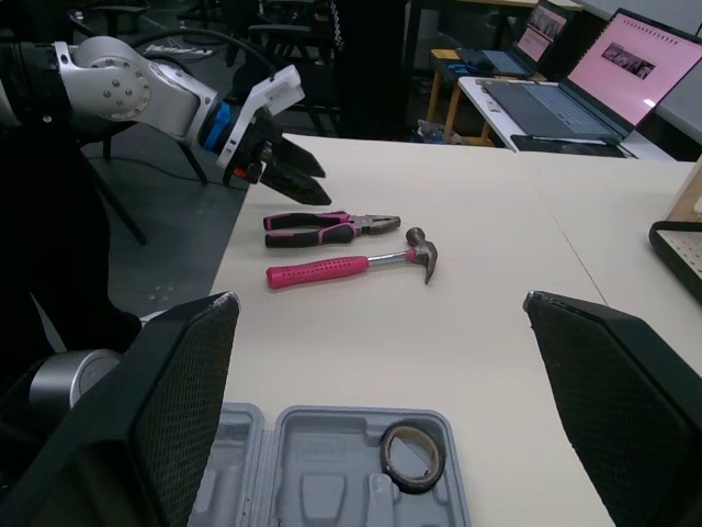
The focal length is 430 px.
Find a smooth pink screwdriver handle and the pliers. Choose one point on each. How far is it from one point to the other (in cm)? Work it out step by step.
Smooth pink screwdriver handle: pixel (337, 268), depth: about 42.4 cm
Pliers: pixel (340, 225), depth: about 47.4 cm
Offset in the image plane: about 4.7 cm
Depth offset = 47.4 - 42.4 = 5.0 cm
Distance = sqrt(offset in the image plane^2 + depth offset^2) = sqrt(4.7^2 + 5.0^2) = 6.9 cm
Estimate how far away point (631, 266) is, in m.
0.475
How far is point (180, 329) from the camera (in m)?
0.074
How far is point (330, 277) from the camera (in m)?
0.423
